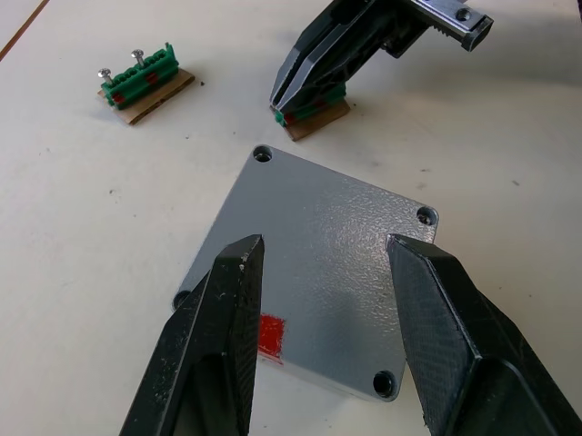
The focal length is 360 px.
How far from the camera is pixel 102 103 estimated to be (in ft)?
0.689

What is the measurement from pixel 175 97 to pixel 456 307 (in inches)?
8.05

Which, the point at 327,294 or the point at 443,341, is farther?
the point at 327,294

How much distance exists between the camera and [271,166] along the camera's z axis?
0.138m

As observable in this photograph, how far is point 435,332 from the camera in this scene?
0.069m

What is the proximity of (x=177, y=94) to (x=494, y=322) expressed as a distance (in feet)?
0.693

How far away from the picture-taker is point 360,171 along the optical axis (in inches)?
8.08

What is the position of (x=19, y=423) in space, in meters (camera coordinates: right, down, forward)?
(-0.106, 0.081, 0.139)

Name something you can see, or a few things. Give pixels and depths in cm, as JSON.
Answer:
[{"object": "small green terminal block", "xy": [313, 113], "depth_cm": 21.4}, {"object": "lid", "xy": [338, 218], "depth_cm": 13.1}]

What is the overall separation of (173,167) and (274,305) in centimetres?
11.4

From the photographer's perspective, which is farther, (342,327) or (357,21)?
(357,21)

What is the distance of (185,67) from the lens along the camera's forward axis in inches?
8.94

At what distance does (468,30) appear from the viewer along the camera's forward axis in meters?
0.154

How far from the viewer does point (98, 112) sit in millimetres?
207

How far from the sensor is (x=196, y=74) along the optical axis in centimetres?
22.6

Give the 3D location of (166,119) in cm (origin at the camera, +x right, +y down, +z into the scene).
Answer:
(-7.3, -5.7, 21.0)

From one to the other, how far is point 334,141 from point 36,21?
0.208 metres
